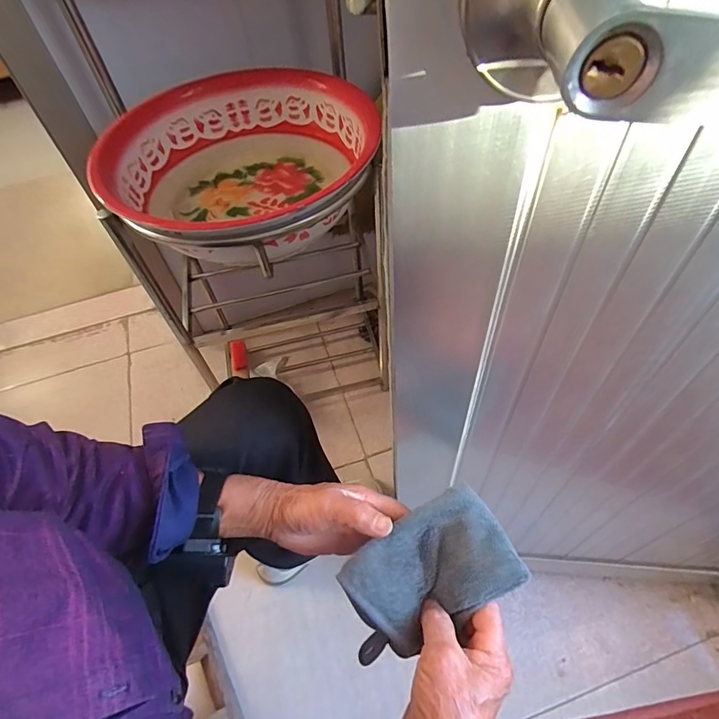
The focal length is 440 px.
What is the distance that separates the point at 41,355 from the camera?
47.93 inches

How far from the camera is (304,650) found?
786 mm

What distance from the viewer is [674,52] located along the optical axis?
10.0 centimetres

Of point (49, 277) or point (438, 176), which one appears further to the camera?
point (49, 277)

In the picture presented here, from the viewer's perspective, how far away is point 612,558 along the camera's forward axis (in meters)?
0.715

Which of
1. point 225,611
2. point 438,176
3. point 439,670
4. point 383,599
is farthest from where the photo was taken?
point 225,611

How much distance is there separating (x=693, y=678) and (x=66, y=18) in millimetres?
1366

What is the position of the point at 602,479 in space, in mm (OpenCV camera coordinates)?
(257, 127, 470)

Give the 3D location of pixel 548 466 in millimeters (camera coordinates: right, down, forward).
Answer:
(194, 110, 457)

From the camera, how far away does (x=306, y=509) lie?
0.405 meters

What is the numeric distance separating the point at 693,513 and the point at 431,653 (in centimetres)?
39.6

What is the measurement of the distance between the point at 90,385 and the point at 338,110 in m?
0.958

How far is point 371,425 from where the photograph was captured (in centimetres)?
103.5

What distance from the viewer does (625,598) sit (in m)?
0.786

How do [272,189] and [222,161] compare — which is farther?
[222,161]

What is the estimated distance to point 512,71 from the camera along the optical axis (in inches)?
6.28

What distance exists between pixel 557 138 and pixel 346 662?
85.7 cm

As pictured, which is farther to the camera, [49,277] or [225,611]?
[49,277]

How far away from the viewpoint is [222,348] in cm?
114.8

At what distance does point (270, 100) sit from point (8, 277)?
1138mm

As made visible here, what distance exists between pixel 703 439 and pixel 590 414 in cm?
10.9

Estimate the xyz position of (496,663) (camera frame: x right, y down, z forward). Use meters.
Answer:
(0.105, 0.233, 0.341)

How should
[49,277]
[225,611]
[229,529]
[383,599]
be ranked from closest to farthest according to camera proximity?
[383,599]
[229,529]
[225,611]
[49,277]
